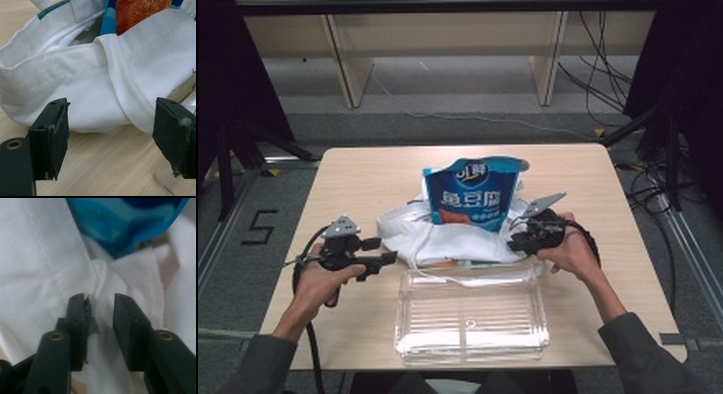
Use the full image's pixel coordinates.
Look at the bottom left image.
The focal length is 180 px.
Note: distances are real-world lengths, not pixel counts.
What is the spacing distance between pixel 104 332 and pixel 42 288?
0.141 feet

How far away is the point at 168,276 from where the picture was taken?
0.361 feet

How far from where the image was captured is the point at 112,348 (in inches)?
3.70

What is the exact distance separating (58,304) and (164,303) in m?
0.062

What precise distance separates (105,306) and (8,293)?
5.6 cm

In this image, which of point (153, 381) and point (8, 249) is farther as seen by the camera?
point (8, 249)

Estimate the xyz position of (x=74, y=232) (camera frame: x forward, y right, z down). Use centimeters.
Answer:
(10.0, -1.3, -3.6)

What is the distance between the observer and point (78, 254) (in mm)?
103

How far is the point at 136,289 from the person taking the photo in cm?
11.1

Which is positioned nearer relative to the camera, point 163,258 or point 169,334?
point 169,334

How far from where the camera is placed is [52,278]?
10.0 centimetres

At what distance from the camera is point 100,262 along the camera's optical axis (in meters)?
0.103

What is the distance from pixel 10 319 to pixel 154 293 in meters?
0.085

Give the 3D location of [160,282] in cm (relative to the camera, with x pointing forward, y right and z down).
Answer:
(10.9, 3.7, -0.8)

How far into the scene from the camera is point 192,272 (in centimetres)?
10.8

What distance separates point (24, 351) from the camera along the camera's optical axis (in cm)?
10.7

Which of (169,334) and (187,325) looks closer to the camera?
(169,334)
